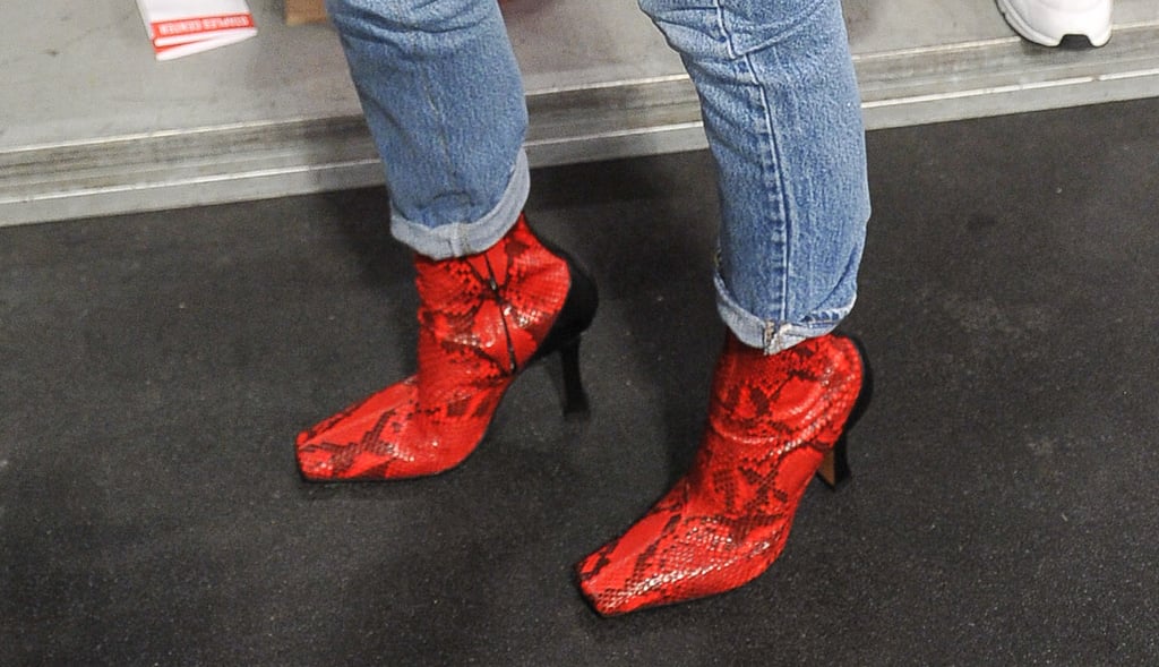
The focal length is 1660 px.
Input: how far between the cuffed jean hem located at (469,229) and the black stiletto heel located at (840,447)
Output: around 1.1 ft
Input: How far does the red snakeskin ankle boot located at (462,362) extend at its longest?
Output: around 0.9 ft
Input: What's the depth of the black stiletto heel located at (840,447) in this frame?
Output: around 4.1 ft
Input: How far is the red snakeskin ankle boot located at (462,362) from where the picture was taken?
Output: around 4.1 ft
